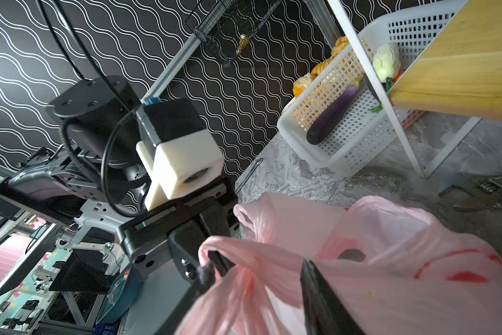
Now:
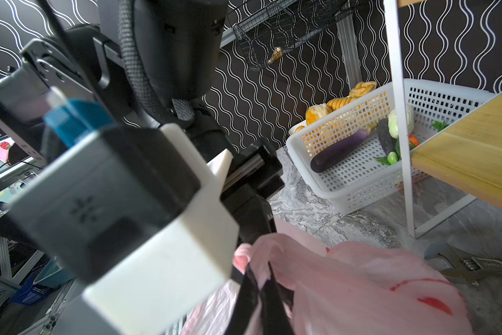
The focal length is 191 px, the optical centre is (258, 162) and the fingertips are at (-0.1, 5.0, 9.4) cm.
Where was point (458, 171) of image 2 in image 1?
[439, 95]
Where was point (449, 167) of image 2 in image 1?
[429, 93]
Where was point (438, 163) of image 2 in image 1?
[417, 93]
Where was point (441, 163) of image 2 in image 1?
[421, 92]
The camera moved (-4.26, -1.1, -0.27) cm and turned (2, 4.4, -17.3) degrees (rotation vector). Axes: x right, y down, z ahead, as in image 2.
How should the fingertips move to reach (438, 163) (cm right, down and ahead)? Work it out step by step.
In image 1: (417, 93)
Lens distortion: small
With the camera's turn undone = (417, 93) rotated by (-2, -4.4, 17.3) degrees = (404, 149)
Disparity in x = 404 - 438 = -34 px
Pixels from centre = 404 - 258 = 146 px
Depth = (focal length * move right - pixels from centre * move ahead) / disparity = (191 * (-4.26) - 146 * (-0.27)) / (-34) = (-813.66 - (-39.42)) / (-34) = -774.24 / (-34) = 22.8 cm
Right of the camera ~ 21.7 cm
Down from the camera ~ 0.0 cm
Offset = (right, down, depth) - fingertips = (21.7, 0.0, 22.8) - (-0.1, 5.0, 9.4) = (21.8, -5.0, 13.4) cm
Is that point where the fingertips would close? no
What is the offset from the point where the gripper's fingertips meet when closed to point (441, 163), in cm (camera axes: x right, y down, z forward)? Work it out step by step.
In image 1: (421, 92)
Lens distortion: small
With the camera's turn undone = (421, 92) rotated by (-2, -4.4, 17.3) degrees = (407, 149)
Disparity in x = 407 - 441 = -34 px
Pixels from centre = 407 - 258 = 149 px
Depth = (focal length * move right - pixels from centre * move ahead) / disparity = (191 * (-4.26) - 149 * (-0.27)) / (-34) = (-813.66 - (-40.23)) / (-34) = -773.43 / (-34) = 22.7 cm
Right of the camera ~ 22.0 cm
Down from the camera ~ 0.1 cm
Offset = (right, down, depth) - fingertips = (22.0, 0.1, 22.7) - (-0.1, 5.0, 9.4) = (22.1, -4.9, 13.3) cm
Is that point where the fingertips would close? no
